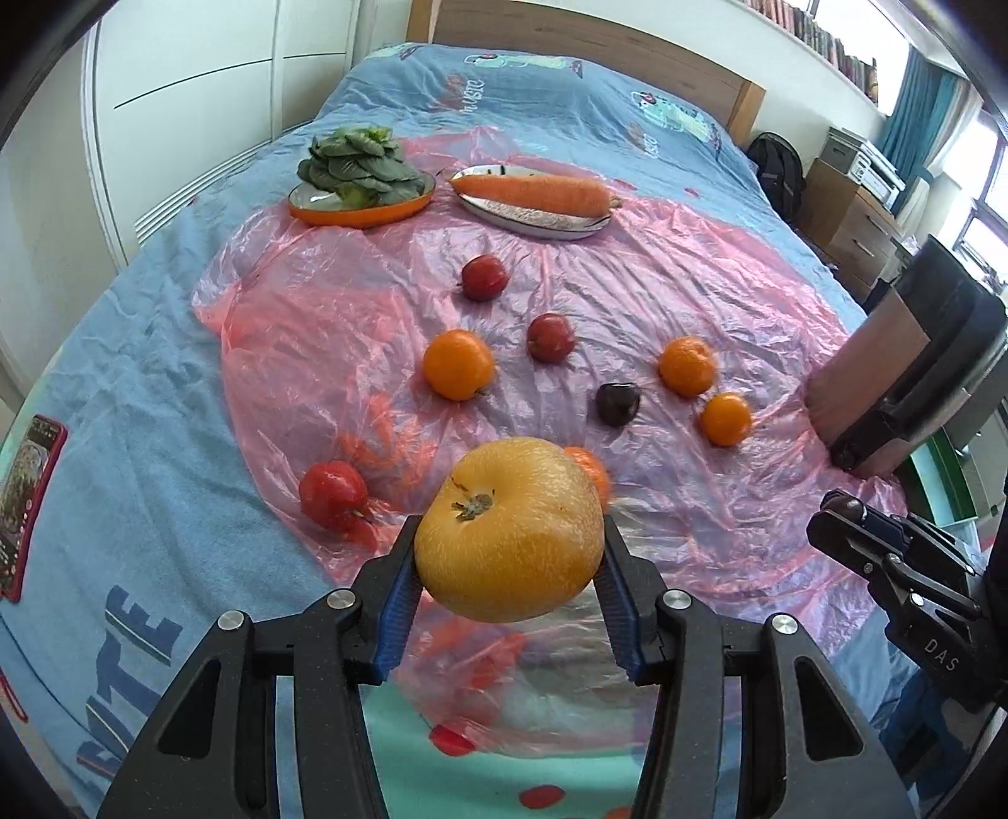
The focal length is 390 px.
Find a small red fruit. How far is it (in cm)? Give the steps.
Position in the image: (551, 334)
Endpoints: (551, 313), (551, 363)
Size in the image = 363 - 313 = 50 px
Actual size: about 3.3 cm
Distance from the camera = focal length * actual size / size in the image = 390 * 3.3 / 50 = 25.7 cm
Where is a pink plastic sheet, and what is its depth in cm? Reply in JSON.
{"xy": [327, 319], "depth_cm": 22.3}
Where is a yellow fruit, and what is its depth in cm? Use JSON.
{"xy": [509, 538], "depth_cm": 8.2}
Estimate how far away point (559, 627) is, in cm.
16.0
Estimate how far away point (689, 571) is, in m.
0.18
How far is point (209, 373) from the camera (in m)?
0.20
